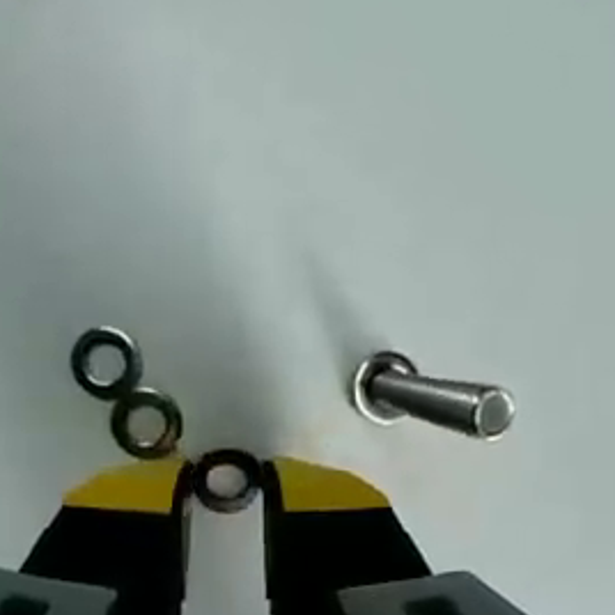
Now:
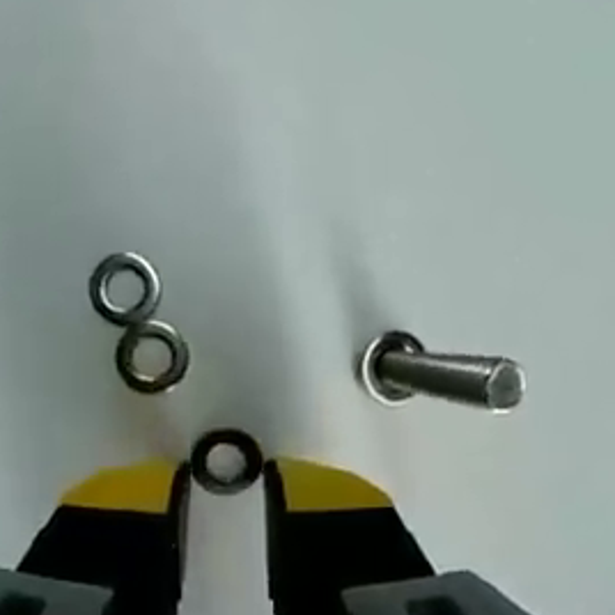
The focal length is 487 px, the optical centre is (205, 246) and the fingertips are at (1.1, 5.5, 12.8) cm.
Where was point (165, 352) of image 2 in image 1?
[158, 418]
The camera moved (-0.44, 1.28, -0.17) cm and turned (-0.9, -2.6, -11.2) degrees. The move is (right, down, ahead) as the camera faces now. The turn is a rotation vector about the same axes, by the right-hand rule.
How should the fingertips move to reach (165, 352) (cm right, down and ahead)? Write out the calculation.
Match in image 1: (158, 418)
Lens distortion: too large to triangulate
Depth ≈ 12.8 cm
Right of the camera = (x - centre x) · depth / focal length = (165 - 205) · 12.8 / 487 = -1.1 cm
Down from the camera = (y - centre y) · depth / focal length = (352 - 246) · 12.8 / 487 = 2.8 cm
From the fingertips = (right, down, depth) - fingertips = (-1.1, 2.8, 12.8) - (1.1, 5.5, 12.8) = (-2.2, -2.7, 0.0) cm
Would closing now pinch that exact spot? no
